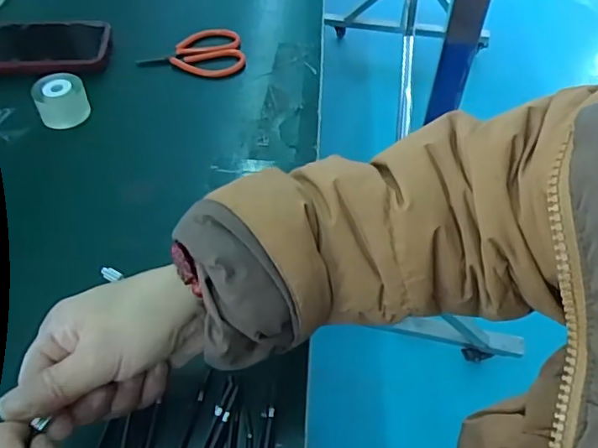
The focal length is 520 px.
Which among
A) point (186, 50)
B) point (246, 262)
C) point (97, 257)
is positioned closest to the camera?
point (246, 262)

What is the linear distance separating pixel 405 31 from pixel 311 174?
5.431ft

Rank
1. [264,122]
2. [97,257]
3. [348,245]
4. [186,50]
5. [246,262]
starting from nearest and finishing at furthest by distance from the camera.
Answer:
[246,262] < [348,245] < [97,257] < [264,122] < [186,50]

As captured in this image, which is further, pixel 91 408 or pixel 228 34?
pixel 228 34

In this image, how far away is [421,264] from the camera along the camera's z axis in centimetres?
29.5

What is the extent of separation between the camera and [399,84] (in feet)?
6.135

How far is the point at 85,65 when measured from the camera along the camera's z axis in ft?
1.843

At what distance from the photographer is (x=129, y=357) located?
0.905 feet

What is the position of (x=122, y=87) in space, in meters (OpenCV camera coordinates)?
(-0.189, -0.146, 0.562)

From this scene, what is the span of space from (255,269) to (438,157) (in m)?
0.129

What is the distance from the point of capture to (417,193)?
29.4 centimetres

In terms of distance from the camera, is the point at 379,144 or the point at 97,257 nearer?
the point at 97,257

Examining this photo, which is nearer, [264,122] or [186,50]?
[264,122]

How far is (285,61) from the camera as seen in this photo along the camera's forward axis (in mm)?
591

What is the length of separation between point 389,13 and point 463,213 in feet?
5.471

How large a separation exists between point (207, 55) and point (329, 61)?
4.196 feet

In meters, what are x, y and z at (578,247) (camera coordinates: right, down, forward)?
(0.097, 0.008, 0.183)

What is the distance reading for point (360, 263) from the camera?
0.302 meters

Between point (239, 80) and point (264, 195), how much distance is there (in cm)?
32.0

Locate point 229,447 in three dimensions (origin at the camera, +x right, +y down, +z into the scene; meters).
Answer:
(-0.044, 0.143, 0.335)

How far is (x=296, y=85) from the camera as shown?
1.838 ft

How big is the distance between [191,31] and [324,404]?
686mm

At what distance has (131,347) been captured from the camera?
0.276m
